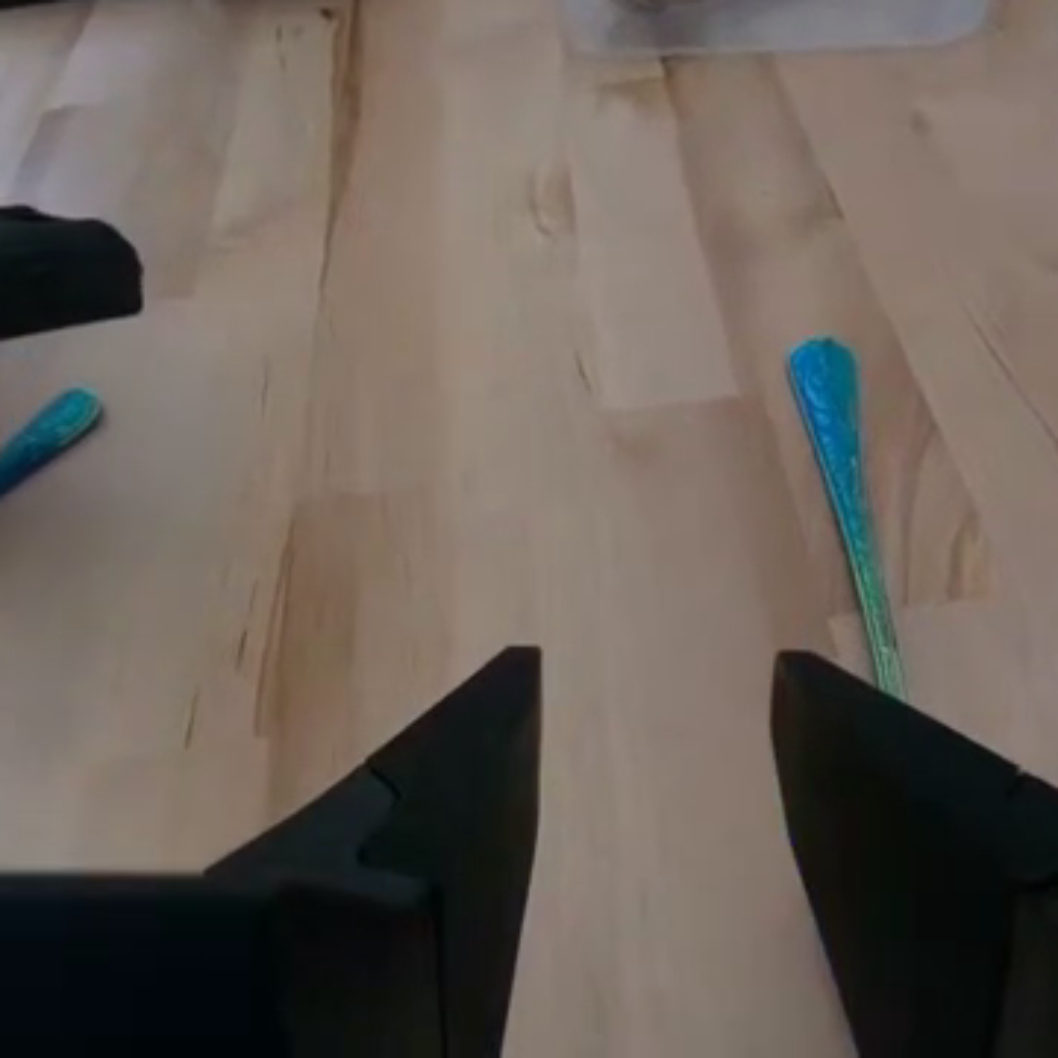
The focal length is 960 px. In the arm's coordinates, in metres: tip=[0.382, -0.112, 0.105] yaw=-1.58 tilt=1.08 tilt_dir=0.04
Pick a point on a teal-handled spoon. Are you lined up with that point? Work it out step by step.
Teal-handled spoon: pixel (824, 371)
Where the gripper would land, going straight down: (679, 989)
Gap right in the image ≈ 0.053 m
Gap up in the image ≈ 0.167 m
Image right, in the arm's axes = (cos(yaw), sin(yaw)) = (cos(-1.58), sin(-1.58)) = (-0.009, -1.000)
Image up, in the arm's axes = (-sin(yaw), cos(yaw)) = (1.000, -0.009)
Move = gap right × image right + gap up × image up = 0.053 × (-0.009, -1.000) + 0.167 × (1.000, -0.009) = (0.167, -0.055) m
Goal = tip + move = (0.382, -0.112) + (0.167, -0.055) = (0.549, -0.167) m
Length of the move = √(0.167² + (-0.055)²) = 0.176 m
Lined up (within 0.02 m)? 0.176 ≥ 0.02, so no
